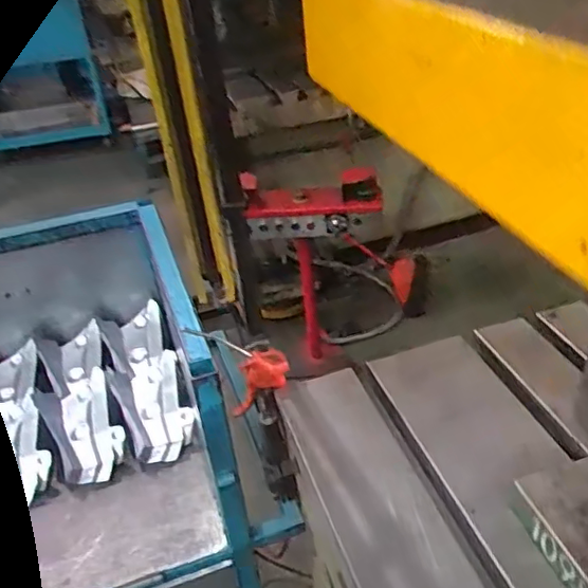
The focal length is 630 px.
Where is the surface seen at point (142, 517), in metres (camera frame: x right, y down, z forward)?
(-0.267, 0.394, 1.106)

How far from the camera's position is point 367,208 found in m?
1.684

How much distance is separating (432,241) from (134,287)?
1.309m

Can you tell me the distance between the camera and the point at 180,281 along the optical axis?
1271 mm

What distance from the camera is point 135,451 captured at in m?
1.178

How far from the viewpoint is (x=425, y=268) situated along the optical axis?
2326 millimetres

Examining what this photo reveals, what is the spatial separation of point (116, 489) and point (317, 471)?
0.571 meters

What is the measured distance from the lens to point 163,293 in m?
1.292

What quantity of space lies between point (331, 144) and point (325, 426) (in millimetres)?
1283

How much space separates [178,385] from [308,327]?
108.8 cm

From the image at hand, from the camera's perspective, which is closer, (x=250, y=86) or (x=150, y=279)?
(x=150, y=279)

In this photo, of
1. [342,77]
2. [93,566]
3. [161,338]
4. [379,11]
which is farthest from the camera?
[161,338]

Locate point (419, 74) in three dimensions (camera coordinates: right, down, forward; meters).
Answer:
(0.118, -0.206, 0.589)

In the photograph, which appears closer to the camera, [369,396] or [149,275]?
[369,396]

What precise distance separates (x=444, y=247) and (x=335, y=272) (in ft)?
1.379

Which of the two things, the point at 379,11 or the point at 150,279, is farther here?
the point at 150,279

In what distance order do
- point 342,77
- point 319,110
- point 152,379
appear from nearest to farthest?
point 342,77 < point 152,379 < point 319,110

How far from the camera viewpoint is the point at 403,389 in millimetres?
792

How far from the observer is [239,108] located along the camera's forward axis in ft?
5.879

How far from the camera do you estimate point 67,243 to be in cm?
123.5

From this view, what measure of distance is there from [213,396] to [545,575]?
0.454 m

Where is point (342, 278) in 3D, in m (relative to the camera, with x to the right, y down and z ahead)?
(0.173, -0.055, 2.257)

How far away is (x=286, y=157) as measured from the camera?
1940mm
